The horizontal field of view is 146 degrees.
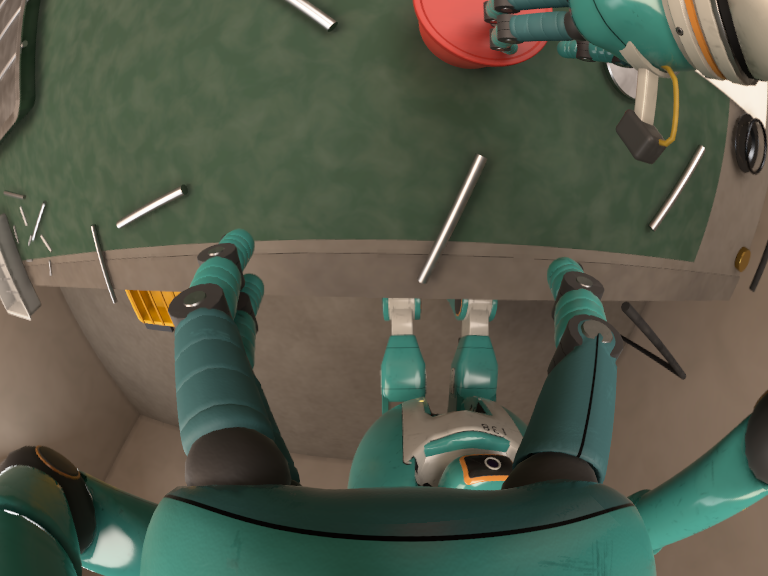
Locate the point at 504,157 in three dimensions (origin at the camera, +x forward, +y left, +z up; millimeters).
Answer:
(316, -144, 156)

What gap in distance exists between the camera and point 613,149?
0.945ft

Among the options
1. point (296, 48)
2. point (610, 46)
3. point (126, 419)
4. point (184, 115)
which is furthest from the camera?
point (126, 419)

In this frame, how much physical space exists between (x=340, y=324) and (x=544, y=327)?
40.09 inches

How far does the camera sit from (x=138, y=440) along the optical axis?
2.039m

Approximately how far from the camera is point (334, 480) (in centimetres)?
203.3

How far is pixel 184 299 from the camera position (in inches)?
2.80

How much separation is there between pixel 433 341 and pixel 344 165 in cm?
120.7

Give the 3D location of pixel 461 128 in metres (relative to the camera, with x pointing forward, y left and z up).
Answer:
(0.302, -0.088, 0.182)

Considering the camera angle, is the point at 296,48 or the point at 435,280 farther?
the point at 435,280

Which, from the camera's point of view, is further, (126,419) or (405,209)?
(126,419)

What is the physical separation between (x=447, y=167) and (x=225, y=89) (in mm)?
293

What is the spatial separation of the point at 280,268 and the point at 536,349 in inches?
57.40

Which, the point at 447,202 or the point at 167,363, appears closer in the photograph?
the point at 447,202

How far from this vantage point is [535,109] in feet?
0.915

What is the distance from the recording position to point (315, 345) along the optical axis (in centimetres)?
148.7

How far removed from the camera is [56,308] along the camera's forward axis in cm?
138.3

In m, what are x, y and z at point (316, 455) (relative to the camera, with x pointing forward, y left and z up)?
(2.207, 0.566, -1.404)

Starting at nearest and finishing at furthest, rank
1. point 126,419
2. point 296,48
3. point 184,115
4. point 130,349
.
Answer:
point 296,48 < point 184,115 < point 130,349 < point 126,419

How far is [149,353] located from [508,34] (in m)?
2.439

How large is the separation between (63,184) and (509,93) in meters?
0.788

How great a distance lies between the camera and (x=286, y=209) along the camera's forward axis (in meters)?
0.365

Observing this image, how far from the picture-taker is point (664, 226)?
13.11 inches
